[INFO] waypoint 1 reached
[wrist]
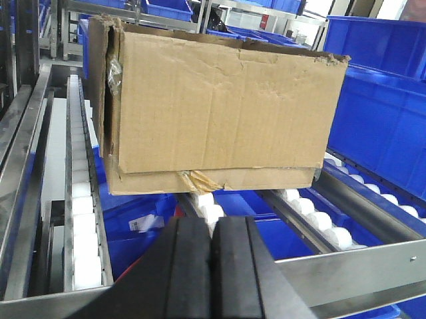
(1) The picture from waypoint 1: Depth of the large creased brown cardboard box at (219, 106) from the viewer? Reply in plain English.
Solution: The camera is 40.4 centimeters from the large creased brown cardboard box at (219, 106).
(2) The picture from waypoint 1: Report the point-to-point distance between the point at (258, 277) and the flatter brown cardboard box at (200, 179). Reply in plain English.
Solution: Estimated: 35.6 centimeters.
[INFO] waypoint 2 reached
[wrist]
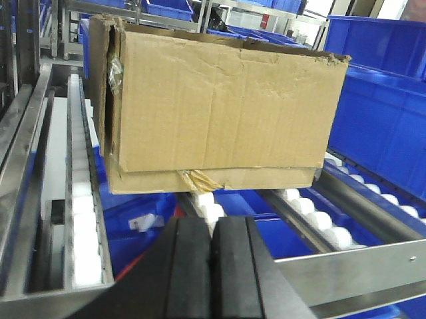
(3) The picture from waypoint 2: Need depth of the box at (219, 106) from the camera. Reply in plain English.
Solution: 40.3 centimeters from the camera.
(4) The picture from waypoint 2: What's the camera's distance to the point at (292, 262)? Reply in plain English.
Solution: Close to 31.6 centimeters.
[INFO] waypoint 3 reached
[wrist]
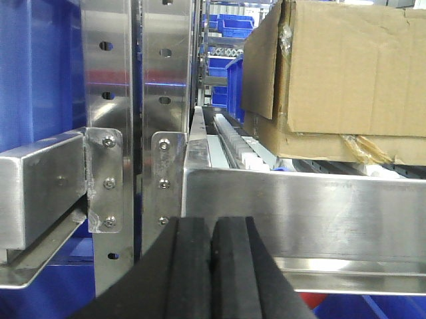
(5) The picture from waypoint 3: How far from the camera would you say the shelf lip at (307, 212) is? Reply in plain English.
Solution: 25.6 centimeters from the camera.
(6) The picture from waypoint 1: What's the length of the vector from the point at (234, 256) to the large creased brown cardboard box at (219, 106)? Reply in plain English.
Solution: ~32.7 centimeters
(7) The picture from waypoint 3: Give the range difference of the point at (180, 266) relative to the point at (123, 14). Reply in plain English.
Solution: About -23.4 centimeters.
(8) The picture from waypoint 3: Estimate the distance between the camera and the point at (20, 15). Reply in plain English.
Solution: 29.7 centimeters.
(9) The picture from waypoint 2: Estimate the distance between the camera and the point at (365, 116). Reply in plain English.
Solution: Approximately 69.2 centimeters.
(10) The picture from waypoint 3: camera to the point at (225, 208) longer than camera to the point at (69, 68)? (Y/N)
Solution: N.
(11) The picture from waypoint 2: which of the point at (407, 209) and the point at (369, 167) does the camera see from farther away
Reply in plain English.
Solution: The point at (369, 167) lies farther out.
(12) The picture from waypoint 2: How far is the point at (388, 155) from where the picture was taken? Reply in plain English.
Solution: Roughly 63.7 centimeters.
